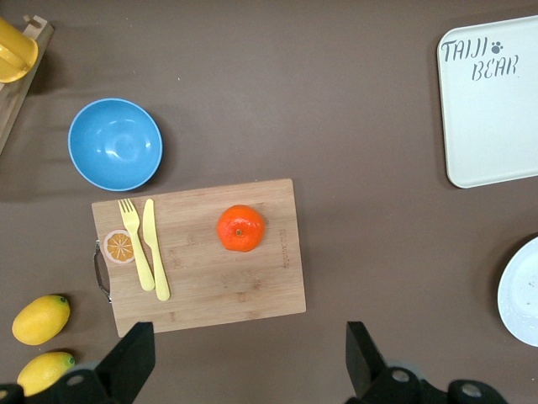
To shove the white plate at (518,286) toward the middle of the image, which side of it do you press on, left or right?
right
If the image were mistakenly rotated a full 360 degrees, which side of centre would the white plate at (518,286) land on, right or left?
right
